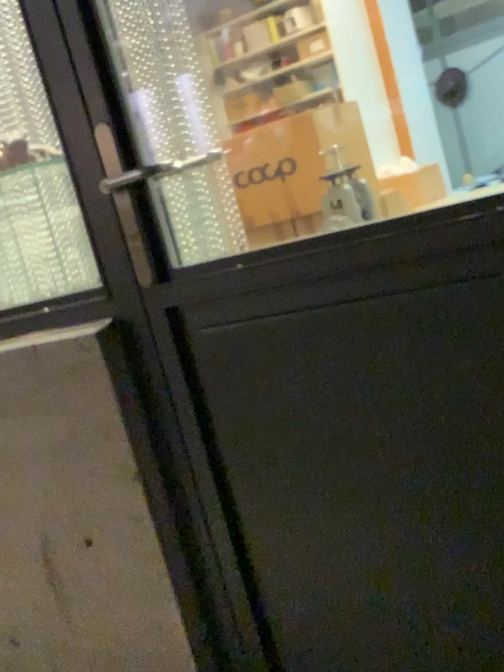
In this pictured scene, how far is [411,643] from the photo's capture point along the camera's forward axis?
153 cm

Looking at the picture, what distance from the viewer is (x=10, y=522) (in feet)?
6.07

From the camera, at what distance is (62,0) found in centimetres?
151

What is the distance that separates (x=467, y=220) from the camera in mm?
1287

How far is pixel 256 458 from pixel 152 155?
56cm

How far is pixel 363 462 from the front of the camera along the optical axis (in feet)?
4.84

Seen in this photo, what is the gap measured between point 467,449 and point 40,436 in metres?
0.80

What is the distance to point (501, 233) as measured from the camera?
1271mm

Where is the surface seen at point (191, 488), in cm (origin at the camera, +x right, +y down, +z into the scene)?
(-11, 27, 166)

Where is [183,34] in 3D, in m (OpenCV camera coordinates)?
(-0.16, -0.69, 2.09)

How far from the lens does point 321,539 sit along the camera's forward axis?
1.56 metres

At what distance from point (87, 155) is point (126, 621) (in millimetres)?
873

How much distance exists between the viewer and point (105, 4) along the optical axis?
164cm

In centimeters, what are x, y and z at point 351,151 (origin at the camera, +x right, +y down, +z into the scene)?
(41, -77, 382)

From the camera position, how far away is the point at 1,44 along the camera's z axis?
7.82 ft

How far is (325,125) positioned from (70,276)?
5.94 feet

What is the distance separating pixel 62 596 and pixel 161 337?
0.60 metres

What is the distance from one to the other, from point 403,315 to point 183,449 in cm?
49
